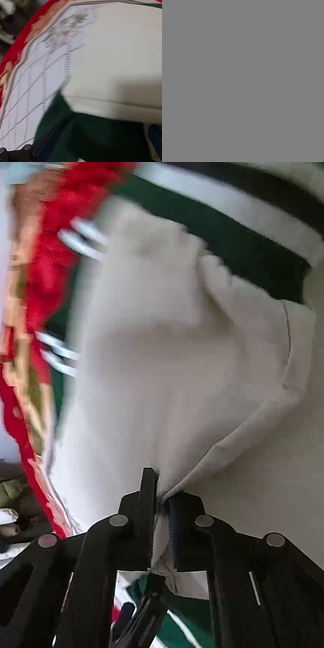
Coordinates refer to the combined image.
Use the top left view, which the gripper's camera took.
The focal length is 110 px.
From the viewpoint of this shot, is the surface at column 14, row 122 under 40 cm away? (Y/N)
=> Y.
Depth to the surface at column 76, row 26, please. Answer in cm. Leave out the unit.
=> 20.8
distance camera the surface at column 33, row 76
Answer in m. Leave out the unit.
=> 0.209
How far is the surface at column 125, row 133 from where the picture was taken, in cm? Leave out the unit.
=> 9.5
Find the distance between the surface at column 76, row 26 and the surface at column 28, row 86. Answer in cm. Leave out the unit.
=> 15.6
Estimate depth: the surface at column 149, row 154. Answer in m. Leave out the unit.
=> 0.073
